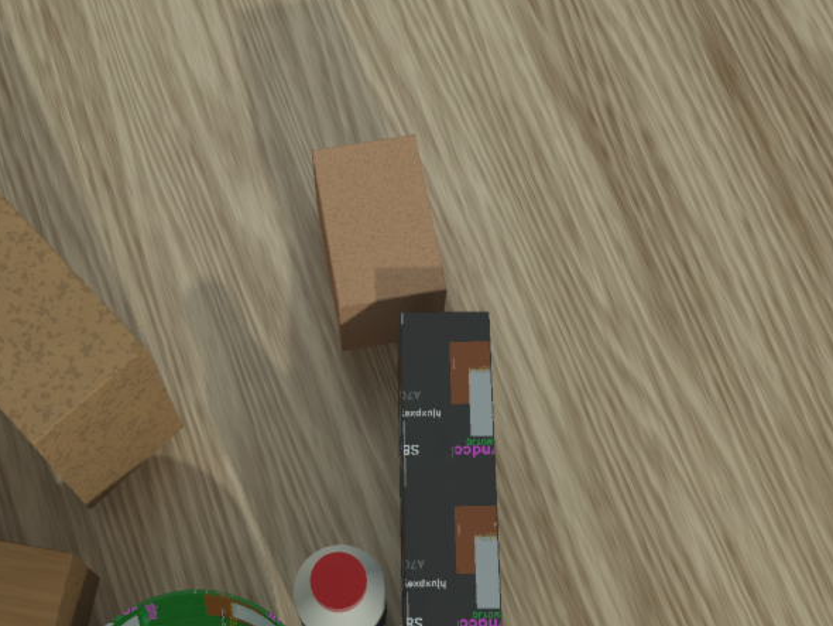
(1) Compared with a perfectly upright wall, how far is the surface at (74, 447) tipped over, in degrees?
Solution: 0°
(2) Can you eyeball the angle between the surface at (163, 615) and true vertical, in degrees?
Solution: 23°
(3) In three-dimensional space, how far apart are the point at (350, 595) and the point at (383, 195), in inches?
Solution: 9.9 inches
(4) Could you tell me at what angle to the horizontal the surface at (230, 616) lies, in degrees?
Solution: 62°
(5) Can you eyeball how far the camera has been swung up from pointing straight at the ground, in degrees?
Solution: 20°
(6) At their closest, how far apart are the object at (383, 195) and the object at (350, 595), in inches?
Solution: 5.6 inches
